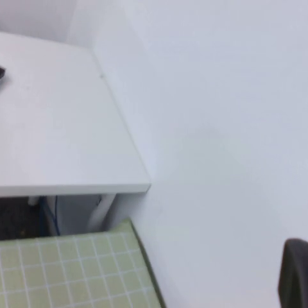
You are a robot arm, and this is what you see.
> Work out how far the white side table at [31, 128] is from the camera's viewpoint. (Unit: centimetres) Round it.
95cm.
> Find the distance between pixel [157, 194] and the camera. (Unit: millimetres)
912mm.
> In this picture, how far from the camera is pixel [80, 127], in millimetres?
1025mm.
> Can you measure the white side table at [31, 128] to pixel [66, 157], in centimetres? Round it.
12cm.
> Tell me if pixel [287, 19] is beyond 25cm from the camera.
Yes.
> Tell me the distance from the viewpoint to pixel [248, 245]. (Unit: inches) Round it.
26in.
